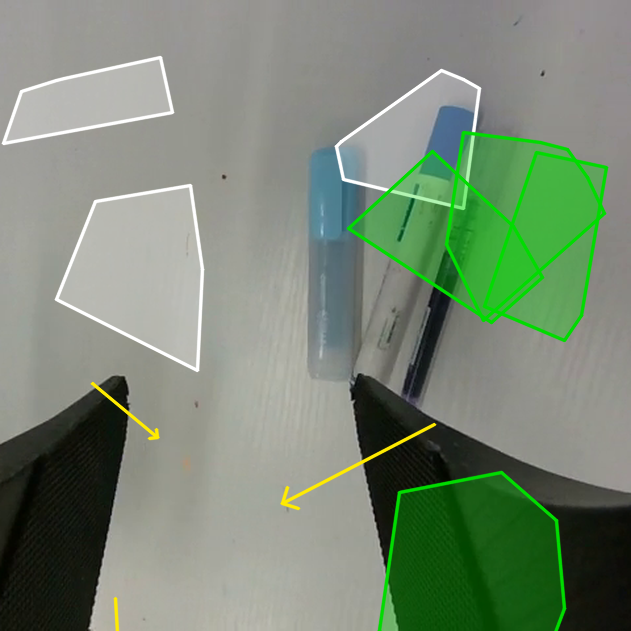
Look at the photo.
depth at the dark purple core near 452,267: 9 in
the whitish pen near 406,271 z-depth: 10 in
